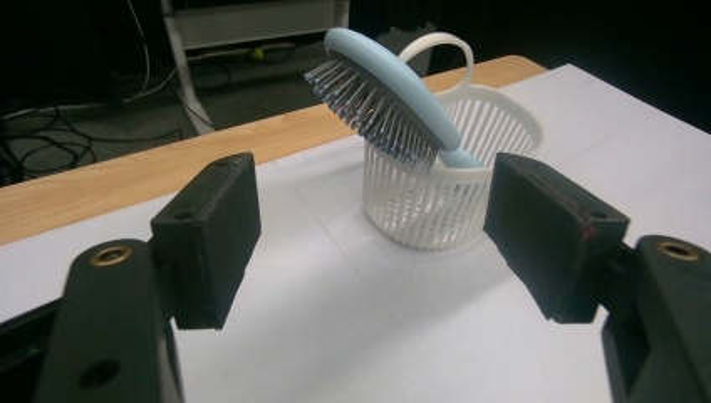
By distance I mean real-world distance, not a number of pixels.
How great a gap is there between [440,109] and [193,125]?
4.848 feet

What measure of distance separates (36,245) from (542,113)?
55.5cm

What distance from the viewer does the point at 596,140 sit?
17.66 inches

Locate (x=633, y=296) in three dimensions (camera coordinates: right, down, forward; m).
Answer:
(0.052, 0.018, 0.068)

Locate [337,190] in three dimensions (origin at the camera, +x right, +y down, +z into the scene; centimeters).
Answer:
(-1.7, -1.1, 34.5)

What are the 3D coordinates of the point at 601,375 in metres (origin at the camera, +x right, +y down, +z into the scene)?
(0.166, 0.118, 0.245)

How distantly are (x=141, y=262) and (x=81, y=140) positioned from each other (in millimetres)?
1658

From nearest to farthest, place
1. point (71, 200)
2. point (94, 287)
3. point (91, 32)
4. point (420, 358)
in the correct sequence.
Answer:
1. point (94, 287)
2. point (420, 358)
3. point (71, 200)
4. point (91, 32)

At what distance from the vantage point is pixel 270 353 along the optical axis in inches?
9.20

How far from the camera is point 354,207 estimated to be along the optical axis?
1.088 ft

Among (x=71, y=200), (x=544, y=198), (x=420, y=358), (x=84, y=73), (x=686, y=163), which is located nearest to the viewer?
(x=544, y=198)

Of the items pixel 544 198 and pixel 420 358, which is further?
pixel 420 358

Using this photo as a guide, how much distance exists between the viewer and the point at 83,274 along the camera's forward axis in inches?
2.56

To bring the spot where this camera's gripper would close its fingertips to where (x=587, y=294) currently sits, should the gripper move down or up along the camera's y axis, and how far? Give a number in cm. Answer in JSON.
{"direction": "down", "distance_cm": 2.5}

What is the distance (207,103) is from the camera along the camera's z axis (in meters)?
1.61

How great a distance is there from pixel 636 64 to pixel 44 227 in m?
0.96

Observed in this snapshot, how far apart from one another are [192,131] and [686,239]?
151.1cm

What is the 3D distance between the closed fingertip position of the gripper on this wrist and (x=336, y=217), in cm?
21.5

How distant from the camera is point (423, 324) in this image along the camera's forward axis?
0.846 ft

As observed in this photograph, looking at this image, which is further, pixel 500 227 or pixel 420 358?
pixel 420 358

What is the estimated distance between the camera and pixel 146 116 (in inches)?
59.07

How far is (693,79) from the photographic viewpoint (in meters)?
0.66

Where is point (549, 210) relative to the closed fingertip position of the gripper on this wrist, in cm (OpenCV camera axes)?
(4.0, 0.7, -2.4)

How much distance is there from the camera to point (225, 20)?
1.47 m

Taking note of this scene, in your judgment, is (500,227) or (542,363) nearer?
(500,227)

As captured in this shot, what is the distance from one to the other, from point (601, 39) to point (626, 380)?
91.8 centimetres

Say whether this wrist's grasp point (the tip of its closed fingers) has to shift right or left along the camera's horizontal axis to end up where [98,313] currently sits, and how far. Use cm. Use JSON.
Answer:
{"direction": "left", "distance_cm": 4.6}
